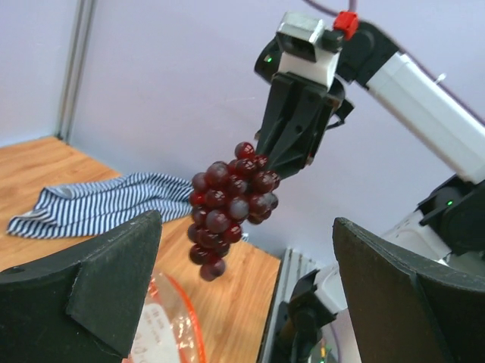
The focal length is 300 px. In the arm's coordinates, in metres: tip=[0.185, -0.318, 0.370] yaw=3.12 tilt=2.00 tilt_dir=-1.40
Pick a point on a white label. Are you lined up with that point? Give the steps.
White label: pixel (154, 344)
Spot straight below the gripper: below the picture
Gap right in the picture ≈ -0.011 m
Gap up in the picture ≈ 0.110 m
Picture right, in the arm's axes = (cos(yaw), sin(yaw)) = (cos(3.12), sin(3.12)) = (-1.000, 0.022)
Picture up, in the arm's axes = (-sin(yaw), cos(yaw)) = (-0.022, -1.000)
Move = gap right · picture right + gap up · picture up = -0.011 · (-1.000, 0.022) + 0.110 · (-0.022, -1.000) = (0.009, -0.110) m
New position = tip + move = (0.185, -0.318) + (0.009, -0.110) = (0.194, -0.428) m
Distance to move = √(0.009² + (-0.110)²) = 0.110 m
Lined up (within 0.02 m)? 0.110 ≥ 0.02, so no
